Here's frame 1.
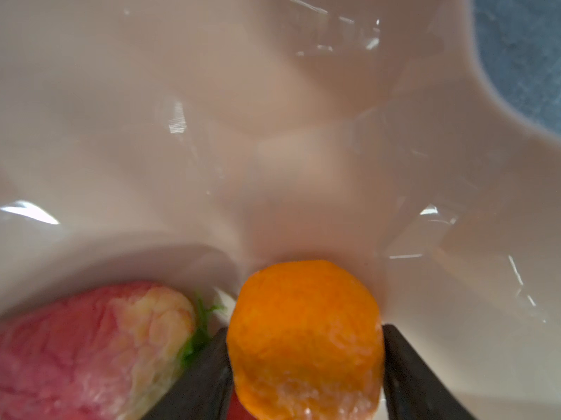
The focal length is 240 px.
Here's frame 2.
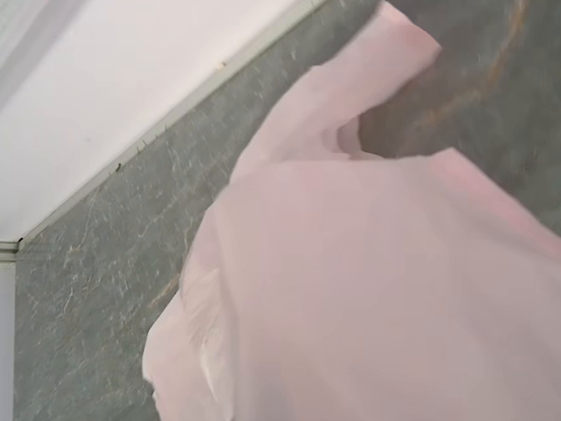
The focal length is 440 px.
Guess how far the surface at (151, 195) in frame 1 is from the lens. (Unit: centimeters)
Roughly 7.8 cm.
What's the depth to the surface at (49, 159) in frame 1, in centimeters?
Looks like 7.4 cm.
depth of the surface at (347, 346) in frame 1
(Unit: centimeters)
It's roughly 7.1 cm from the lens.
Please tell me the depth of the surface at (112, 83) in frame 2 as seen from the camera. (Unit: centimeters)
Roughly 50.7 cm.
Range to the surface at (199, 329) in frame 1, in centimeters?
Depth: 9.9 cm.
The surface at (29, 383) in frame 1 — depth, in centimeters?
It's 8.1 cm away.
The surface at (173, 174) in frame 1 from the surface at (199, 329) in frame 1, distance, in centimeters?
They're about 6.0 cm apart.
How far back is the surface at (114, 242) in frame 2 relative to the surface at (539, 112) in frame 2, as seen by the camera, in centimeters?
The surface at (114, 242) in frame 2 sits 31.5 cm further back.
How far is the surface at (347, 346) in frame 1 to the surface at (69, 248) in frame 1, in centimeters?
Roughly 9.4 cm.
